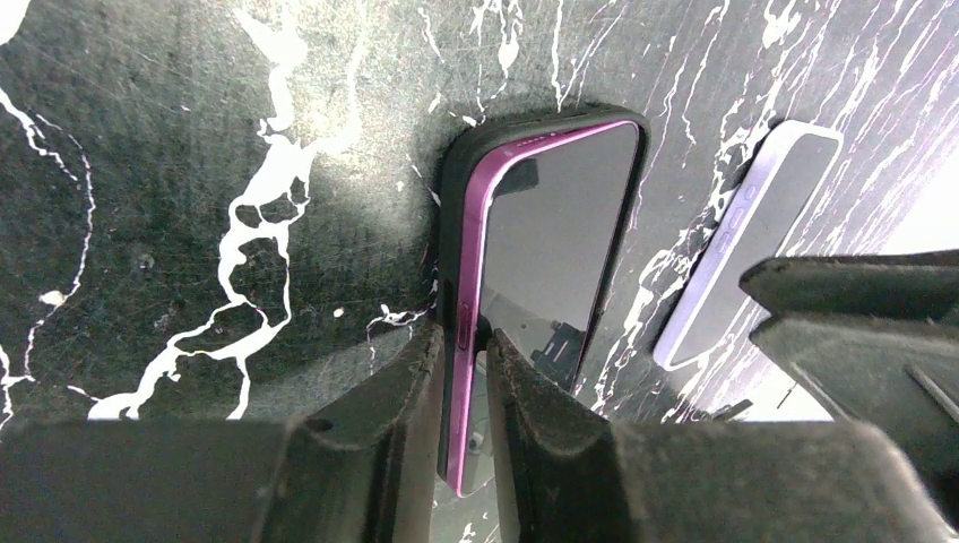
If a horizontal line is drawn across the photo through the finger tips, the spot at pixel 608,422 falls below it.
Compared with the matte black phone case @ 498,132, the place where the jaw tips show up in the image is lower.
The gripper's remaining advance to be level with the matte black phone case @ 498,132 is 26 millimeters.
